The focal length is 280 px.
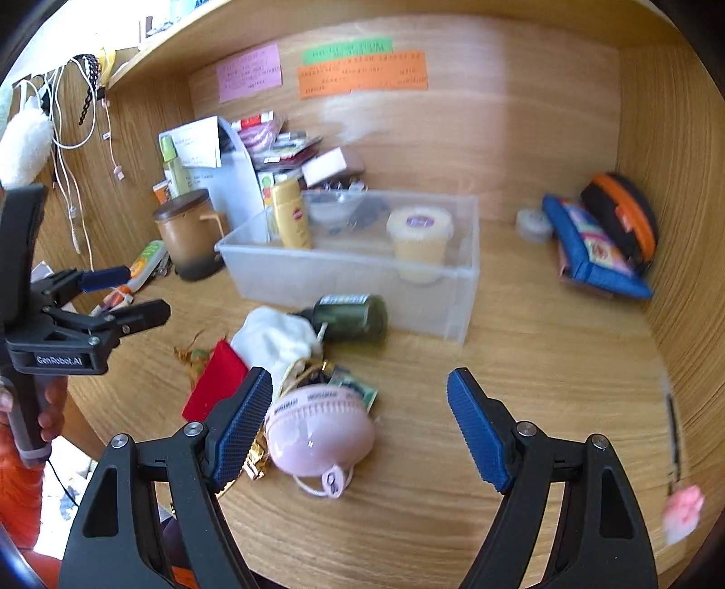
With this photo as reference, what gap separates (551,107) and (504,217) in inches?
8.18

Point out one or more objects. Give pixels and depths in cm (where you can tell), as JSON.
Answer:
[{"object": "dark green glass bottle", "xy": [358, 317]}, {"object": "smooth pink domed case", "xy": [317, 437], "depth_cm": 12.3}]

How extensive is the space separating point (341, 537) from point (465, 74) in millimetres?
518

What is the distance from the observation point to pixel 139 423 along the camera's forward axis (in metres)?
0.183

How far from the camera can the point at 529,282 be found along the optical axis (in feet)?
0.934

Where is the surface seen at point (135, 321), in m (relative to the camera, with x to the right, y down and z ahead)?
(-0.139, 0.013, 0.133)

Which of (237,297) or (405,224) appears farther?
(237,297)

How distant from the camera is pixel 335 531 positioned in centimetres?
12.6

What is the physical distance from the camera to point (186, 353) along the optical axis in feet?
0.806

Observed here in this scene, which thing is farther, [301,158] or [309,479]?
[301,158]

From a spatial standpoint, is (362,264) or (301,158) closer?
(362,264)

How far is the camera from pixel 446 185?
405 mm

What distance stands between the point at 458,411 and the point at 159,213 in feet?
1.284

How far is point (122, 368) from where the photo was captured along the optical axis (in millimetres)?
236

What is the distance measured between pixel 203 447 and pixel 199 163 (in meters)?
0.405

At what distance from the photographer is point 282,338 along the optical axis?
0.198m

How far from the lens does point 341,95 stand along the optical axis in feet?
1.172

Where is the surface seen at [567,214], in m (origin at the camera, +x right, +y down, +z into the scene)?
(0.275, -0.114, 0.280)
